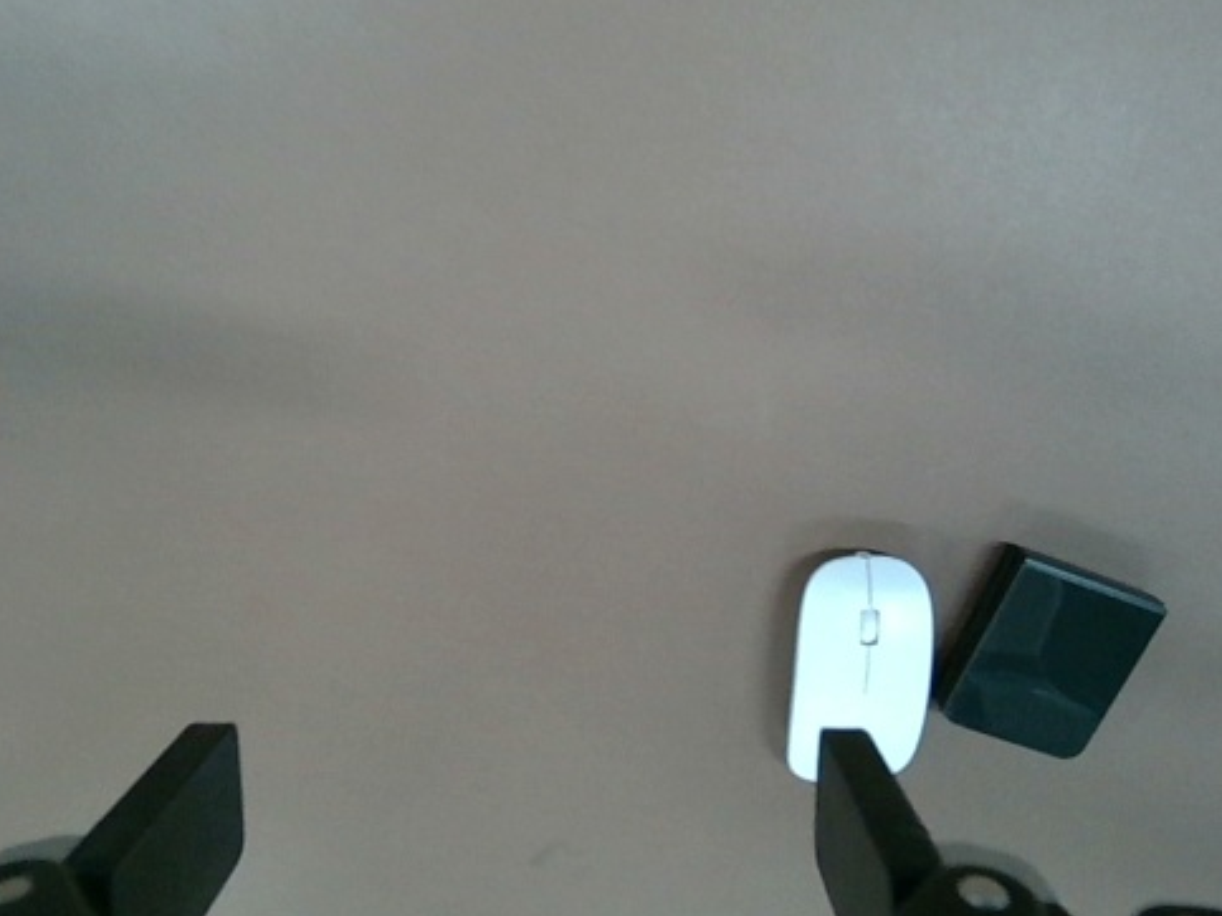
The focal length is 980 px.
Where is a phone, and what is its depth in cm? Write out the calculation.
Pixel: (1051, 651)
Endpoints: (1004, 741), (1082, 573)
Size in pixels = sqrt((1082 - 1004)^2 + (741 - 573)^2) = 185 px
True size ≈ 8.3 cm
Distance from the camera = focal length * true size / size in pixels = 980 * 8.3 / 185 = 44.0 cm
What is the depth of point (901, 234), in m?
0.38
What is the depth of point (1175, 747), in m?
0.46
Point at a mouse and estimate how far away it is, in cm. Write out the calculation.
Pixel: (864, 661)
Endpoints: (792, 662), (931, 674)
Size in pixels = sqrt((931 - 792)^2 + (674 - 662)^2) = 140 px
True size ≈ 5.9 cm
Distance from the camera = focal length * true size / size in pixels = 980 * 5.9 / 140 = 41.3 cm
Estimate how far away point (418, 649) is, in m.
0.43
